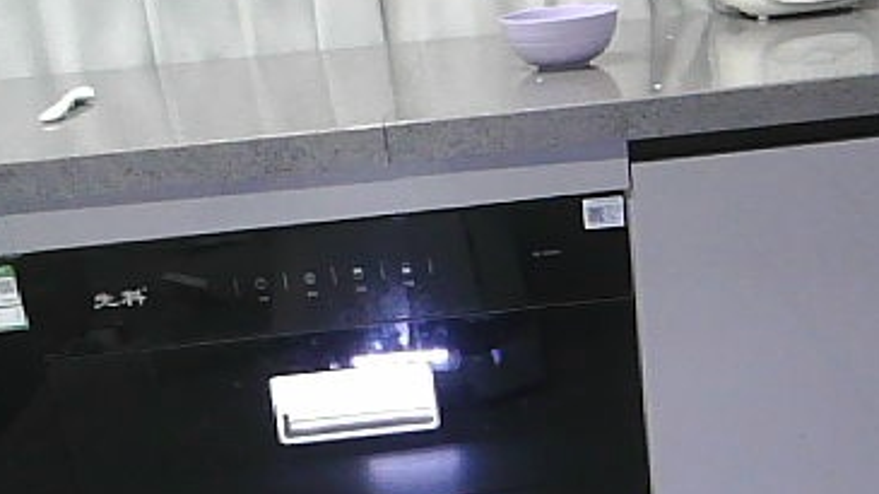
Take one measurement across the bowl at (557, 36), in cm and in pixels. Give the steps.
Real span ≈ 11.9 cm
Edge pixels: (509, 42), (612, 31)
Span in pixels = √((612 - 509)² + (42 - 31)²) = 104 px
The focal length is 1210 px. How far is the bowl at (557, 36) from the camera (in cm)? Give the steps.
Distance from the camera = focal length × real span / span in pixels = 1210 × 11.9 / 104 = 138.5 cm
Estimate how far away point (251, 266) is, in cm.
118.0
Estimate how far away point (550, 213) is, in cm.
117.9
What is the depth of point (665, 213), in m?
1.171
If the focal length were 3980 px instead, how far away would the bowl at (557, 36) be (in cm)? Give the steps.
Distance from the camera = focal length × real span / span in pixels = 3980 × 11.9 / 104 = 455.4 cm
